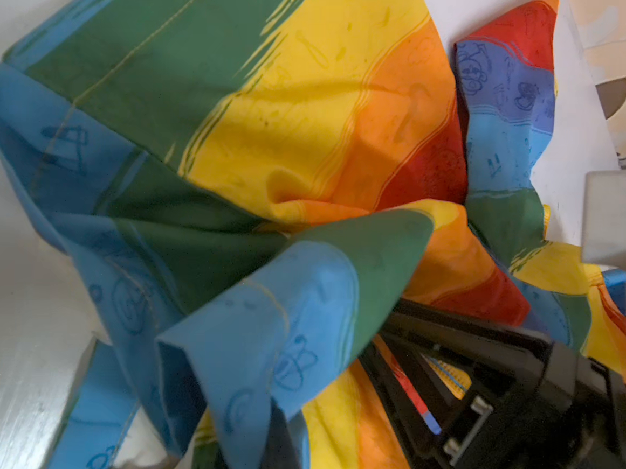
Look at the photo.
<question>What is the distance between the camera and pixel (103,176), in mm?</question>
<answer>106 mm.</answer>
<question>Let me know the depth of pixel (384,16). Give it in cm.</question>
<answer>20.7 cm.</answer>
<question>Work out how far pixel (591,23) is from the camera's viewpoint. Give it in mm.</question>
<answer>541 mm.</answer>
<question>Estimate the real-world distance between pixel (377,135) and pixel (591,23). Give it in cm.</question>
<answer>51.6 cm.</answer>
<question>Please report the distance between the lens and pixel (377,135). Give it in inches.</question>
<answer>8.2 in.</answer>
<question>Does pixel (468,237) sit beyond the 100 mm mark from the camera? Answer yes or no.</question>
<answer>Yes.</answer>
